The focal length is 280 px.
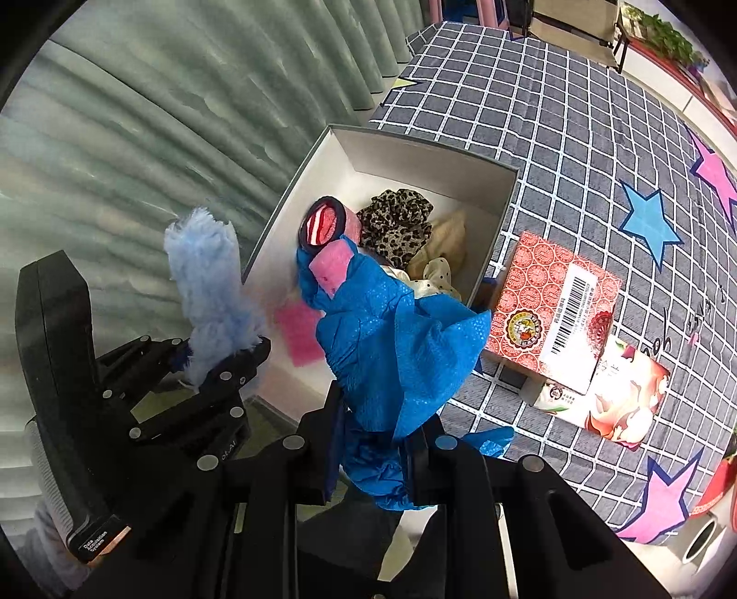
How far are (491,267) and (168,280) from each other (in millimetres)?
788

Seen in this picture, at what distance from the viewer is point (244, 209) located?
0.789m

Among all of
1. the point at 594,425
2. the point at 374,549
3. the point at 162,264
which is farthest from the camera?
the point at 162,264

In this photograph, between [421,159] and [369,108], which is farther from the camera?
[369,108]

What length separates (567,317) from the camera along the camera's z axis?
0.133 meters

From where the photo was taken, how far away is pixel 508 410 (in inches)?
10.39

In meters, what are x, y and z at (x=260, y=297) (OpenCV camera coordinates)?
(-0.118, -0.017, 0.286)

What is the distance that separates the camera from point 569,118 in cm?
26.5

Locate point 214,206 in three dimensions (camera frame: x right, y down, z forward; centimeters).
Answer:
(-44.2, -30.3, 67.5)

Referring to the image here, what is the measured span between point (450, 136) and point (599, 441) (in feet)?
1.393

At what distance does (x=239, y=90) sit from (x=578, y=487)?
102.7 centimetres

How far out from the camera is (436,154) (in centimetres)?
23.4

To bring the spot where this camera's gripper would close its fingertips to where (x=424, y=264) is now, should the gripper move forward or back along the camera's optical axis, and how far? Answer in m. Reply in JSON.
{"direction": "forward", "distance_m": 0.140}

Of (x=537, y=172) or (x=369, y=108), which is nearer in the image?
(x=537, y=172)

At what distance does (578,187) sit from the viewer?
10.28 inches

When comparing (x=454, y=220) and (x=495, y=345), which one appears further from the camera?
(x=454, y=220)

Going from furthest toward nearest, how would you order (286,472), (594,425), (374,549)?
(374,549) > (594,425) > (286,472)

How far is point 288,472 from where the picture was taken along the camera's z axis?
0.065 metres

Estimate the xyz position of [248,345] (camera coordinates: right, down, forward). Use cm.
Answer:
(-7.3, 1.9, 15.9)

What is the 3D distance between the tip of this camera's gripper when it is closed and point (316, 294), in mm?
161

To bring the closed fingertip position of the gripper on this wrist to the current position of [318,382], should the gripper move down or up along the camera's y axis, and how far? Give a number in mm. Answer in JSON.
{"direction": "down", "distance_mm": 42}

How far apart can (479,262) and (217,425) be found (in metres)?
0.279

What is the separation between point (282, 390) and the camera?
27.4 cm

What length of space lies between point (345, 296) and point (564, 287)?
0.123 meters

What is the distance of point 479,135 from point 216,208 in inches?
27.51

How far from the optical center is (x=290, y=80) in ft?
1.954

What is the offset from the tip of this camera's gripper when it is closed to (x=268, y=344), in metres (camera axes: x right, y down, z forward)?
(-0.069, -0.016, 0.048)
